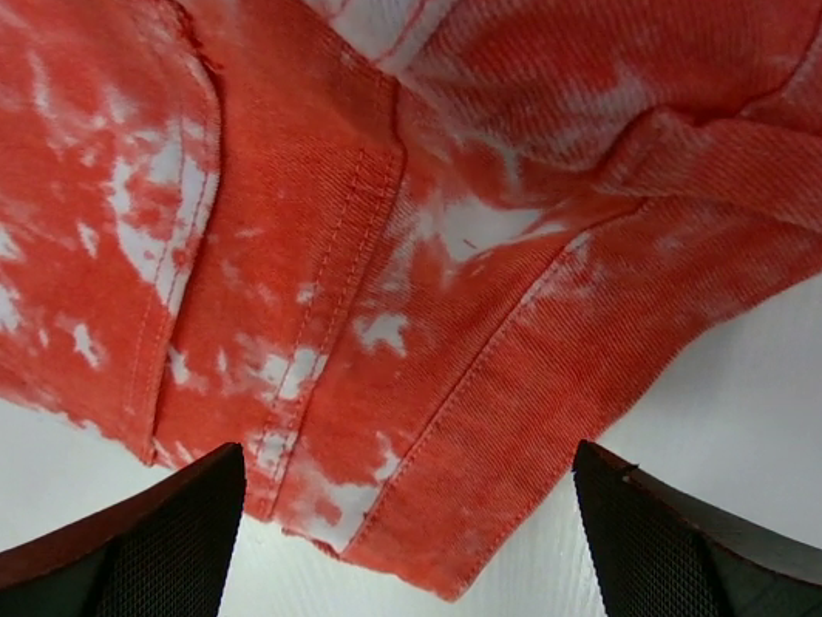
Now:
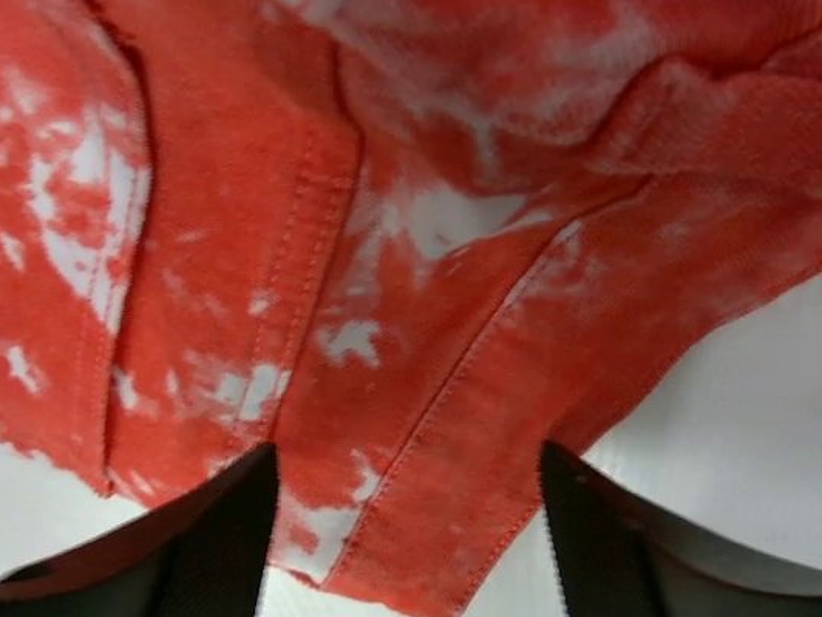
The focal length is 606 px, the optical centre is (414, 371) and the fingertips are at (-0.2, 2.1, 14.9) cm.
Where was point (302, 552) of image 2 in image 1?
[325, 523]
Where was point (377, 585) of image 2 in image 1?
[392, 557]
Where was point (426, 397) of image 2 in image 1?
[446, 386]
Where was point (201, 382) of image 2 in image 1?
[248, 362]
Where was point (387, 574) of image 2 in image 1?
[400, 548]
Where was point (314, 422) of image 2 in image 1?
[344, 404]
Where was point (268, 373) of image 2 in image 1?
[308, 356]
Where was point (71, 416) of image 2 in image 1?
[127, 389]
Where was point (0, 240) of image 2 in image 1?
[79, 229]
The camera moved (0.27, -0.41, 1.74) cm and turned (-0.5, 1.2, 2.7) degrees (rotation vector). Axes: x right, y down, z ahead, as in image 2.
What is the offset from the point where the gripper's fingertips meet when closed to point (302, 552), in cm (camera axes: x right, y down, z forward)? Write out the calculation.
In image 1: (325, 523)
Lens distortion: small
With the camera's turn undone = (325, 523) rotated by (0.5, -1.2, -2.7) degrees = (319, 522)
Disparity in y = 522 − 552 = -30 px
Pixels from centre = 522 − 371 = 151 px
Depth = (focal length × move down − pixels from centre × move ahead) / disparity = (606 × (-0.41) − 151 × 1.74) / (-30) = (-248.46 − 262.74) / (-30) = -511.2 / (-30) = 17.0 cm
Right of the camera = (x − centre x) × depth / focal length = (302 − 414) × 17.0 / 606 = -3.1 cm
Down from the camera = (y − centre y) × depth / focal length = (552 − 371) × 17.0 / 606 = 5.1 cm
Offset = (right, down, depth) − fingertips = (-3.1, 5.1, 17.0) − (-0.2, 2.1, 14.9) = (-2.9, 3.0, 2.1) cm
Between the fingers? no
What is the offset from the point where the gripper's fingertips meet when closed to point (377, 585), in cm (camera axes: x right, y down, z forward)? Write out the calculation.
In image 1: (392, 557)
Lens distortion: small
With the camera's turn undone = (392, 557) rotated by (0.5, -1.2, -2.7) degrees = (388, 553)
Disparity in y = 553 − 585 = -32 px
Pixels from centre = 553 − 371 = 182 px
Depth = (focal length × move down − pixels from centre × move ahead) / disparity = (606 × (-0.41) − 182 × 1.74) / (-32) = (-248.46 − 316.68) / (-32) = -565.14 / (-32) = 17.7 cm
Right of the camera = (x − centre x) × depth / focal length = (377 − 414) × 17.7 / 606 = -1.1 cm
Down from the camera = (y − centre y) × depth / focal length = (585 − 371) × 17.7 / 606 = 6.3 cm
Offset = (right, down, depth) − fingertips = (-1.1, 6.3, 17.7) − (-0.2, 2.1, 14.9) = (-0.9, 4.2, 2.8) cm
Between the fingers? no
